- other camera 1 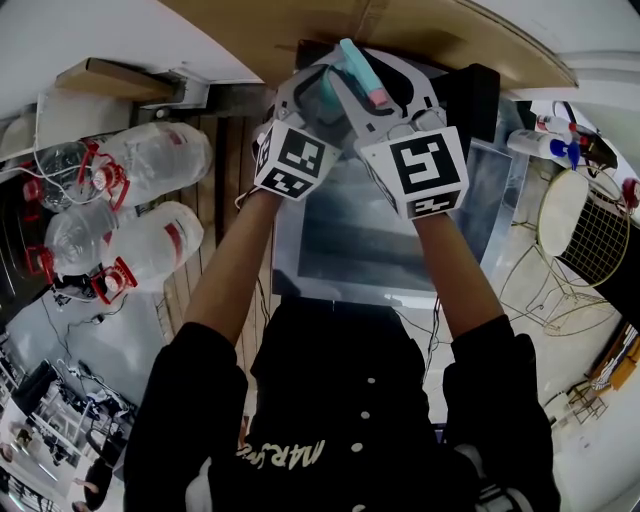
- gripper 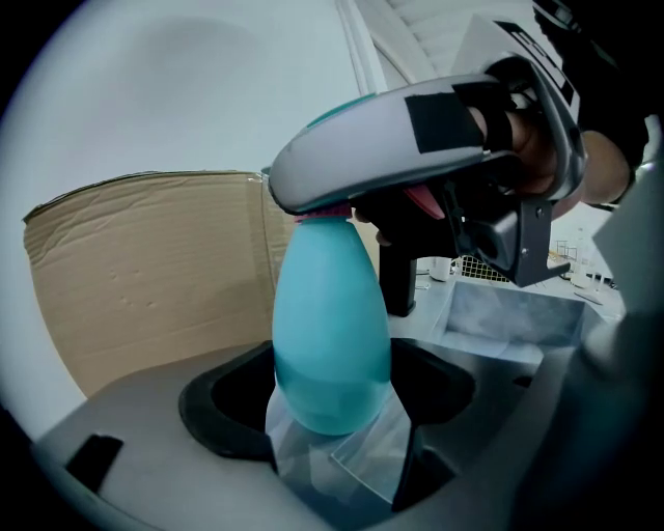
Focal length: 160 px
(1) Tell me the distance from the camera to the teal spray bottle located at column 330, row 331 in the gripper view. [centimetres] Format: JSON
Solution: {"result_cm": 4.9}
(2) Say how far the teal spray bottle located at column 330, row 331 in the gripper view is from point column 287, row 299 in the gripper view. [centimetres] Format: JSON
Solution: {"result_cm": 1.9}
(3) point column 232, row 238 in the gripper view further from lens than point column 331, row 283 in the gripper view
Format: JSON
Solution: {"result": true}
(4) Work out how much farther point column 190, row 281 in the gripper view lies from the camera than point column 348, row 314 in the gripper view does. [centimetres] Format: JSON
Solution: {"result_cm": 7.9}
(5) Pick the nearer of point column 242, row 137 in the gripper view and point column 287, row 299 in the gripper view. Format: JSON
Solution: {"result": "point column 287, row 299 in the gripper view"}
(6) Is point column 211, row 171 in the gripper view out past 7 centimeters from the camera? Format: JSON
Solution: {"result": true}
